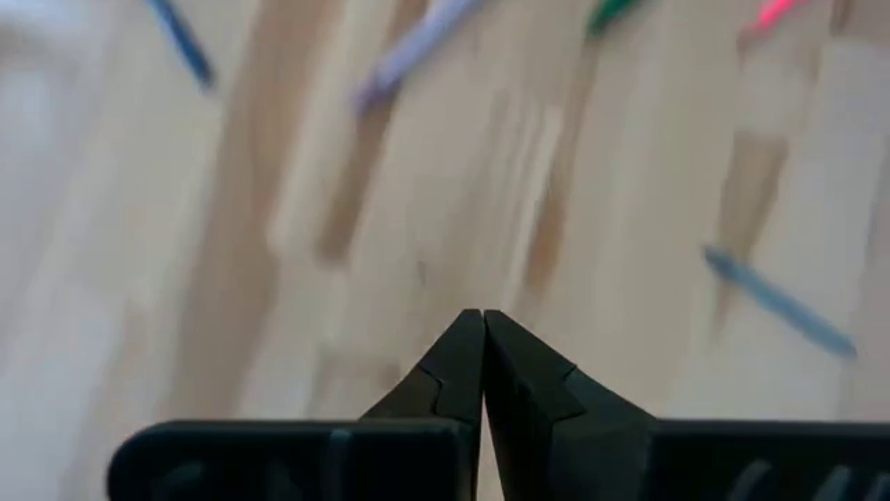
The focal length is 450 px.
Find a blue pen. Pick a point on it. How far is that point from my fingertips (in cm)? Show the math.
Where the fingertips would meet: pixel (489, 333), depth ≈ 11.0 cm
Blue pen: pixel (733, 272), depth ≈ 24.4 cm
Forward = object depth - fingertip depth = 24.4 - 11.0 = 13.4 cm
Right of the fingertips ≈ 14.5 cm
Down from the fingertips ≈ -0.9 cm
Distance = sqrt(forward^2 + right^2 + down^2) = sqrt(13.4^2 + 14.5^2 + (-0.9)^2) = 19.8 cm
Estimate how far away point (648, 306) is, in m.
0.240
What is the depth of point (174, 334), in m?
0.231
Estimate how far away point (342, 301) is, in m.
0.235
